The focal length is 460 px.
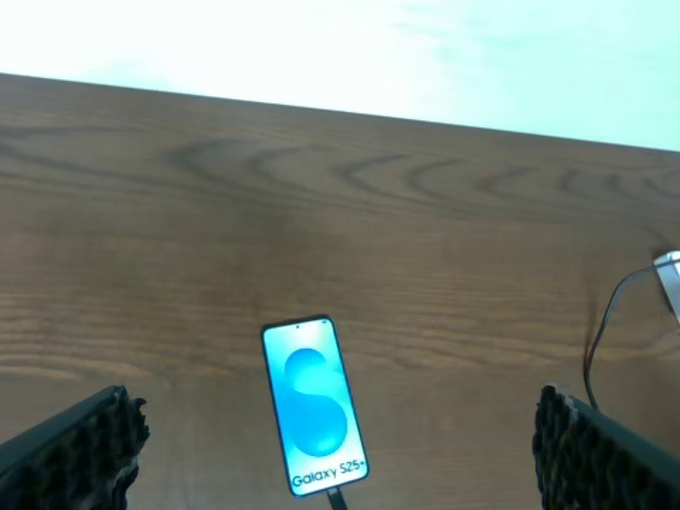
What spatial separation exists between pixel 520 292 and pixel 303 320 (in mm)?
274

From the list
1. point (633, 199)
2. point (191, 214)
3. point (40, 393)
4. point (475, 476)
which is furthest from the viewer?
point (633, 199)

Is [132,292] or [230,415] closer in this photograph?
[230,415]

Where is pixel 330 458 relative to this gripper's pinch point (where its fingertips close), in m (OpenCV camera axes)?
(-0.008, 0.153, 0.327)

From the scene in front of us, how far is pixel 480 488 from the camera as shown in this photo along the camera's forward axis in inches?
17.69

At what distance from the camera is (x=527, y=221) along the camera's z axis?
24.36 inches

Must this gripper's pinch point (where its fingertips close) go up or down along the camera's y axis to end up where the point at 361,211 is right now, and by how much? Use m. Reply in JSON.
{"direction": "up", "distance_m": 0.086}

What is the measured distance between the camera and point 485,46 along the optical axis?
54.9 cm

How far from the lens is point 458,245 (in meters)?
0.574

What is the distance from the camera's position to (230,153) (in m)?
0.555

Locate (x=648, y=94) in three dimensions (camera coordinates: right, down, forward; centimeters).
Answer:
(43.8, -22.9, 64.5)

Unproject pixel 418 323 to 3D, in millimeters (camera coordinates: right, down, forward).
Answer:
(88, 77, 513)

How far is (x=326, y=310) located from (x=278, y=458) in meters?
0.153

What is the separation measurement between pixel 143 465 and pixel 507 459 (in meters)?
0.350

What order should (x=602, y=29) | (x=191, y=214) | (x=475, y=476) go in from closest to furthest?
(x=475, y=476) < (x=191, y=214) < (x=602, y=29)

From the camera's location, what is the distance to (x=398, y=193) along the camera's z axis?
58.9cm

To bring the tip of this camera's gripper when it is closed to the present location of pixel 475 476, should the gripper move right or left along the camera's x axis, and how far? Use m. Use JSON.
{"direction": "right", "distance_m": 0.134}

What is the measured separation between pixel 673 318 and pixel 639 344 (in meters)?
0.081

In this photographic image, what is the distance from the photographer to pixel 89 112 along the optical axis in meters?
0.537

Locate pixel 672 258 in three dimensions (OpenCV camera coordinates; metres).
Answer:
(0.452, 0.005, 0.616)

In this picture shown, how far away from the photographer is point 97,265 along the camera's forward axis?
18.11 inches

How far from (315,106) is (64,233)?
1.111 feet

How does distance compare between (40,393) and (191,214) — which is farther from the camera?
(191,214)

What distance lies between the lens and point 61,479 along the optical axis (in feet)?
0.235

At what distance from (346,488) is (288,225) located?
0.278 meters

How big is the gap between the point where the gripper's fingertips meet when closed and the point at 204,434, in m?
0.366

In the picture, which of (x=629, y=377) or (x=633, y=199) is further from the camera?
(x=633, y=199)
